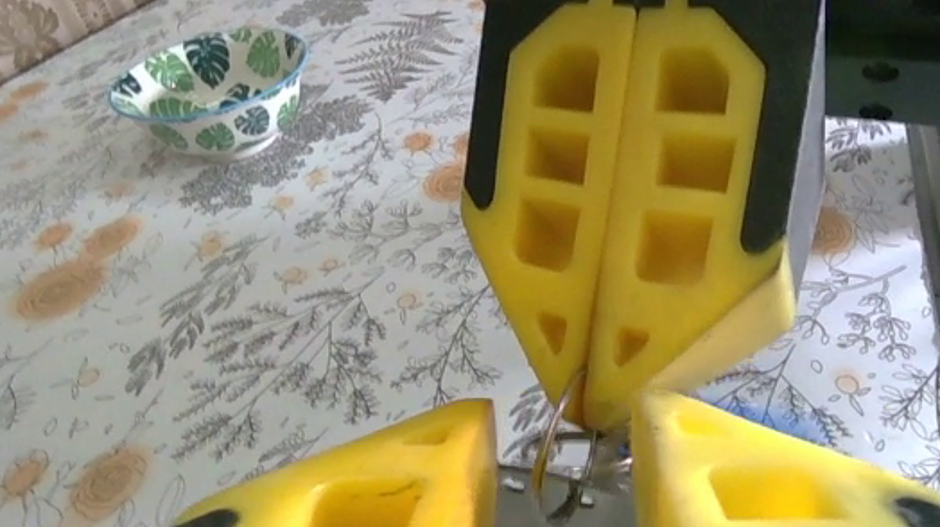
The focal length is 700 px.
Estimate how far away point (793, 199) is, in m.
0.092
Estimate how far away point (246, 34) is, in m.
0.495
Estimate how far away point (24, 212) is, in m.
0.433
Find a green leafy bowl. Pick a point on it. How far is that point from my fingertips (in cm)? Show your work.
Where the fingertips would meet: pixel (564, 428), depth ≈ 9.4 cm
Green leafy bowl: pixel (208, 72), depth ≈ 49.4 cm
Forward = object depth − fingertip depth = 49.4 − 9.4 = 40.0 cm
Right of the fingertips ≈ -24.5 cm
Down from the fingertips ≈ -10.6 cm
Total distance = √(forward² + right² + down²) = √(40.0² + (-24.5)² + (-10.6)²) = 48.1 cm
